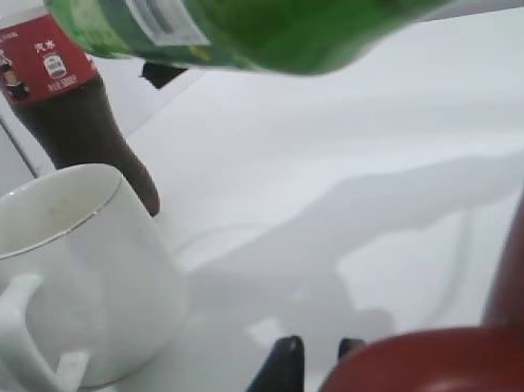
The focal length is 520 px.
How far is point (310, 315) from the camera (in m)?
0.28
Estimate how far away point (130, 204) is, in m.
0.26
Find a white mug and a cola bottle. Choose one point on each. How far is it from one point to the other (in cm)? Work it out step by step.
White mug: pixel (62, 275), depth ≈ 23.4 cm
Cola bottle: pixel (62, 94), depth ≈ 33.3 cm
Offset across the image ≈ 11.6 cm
Depth offset = 33.3 - 23.4 = 9.9 cm
Distance = sqrt(offset across the image^2 + depth offset^2) = sqrt(11.6^2 + 9.9^2) = 15.3 cm
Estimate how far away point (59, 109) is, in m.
0.34
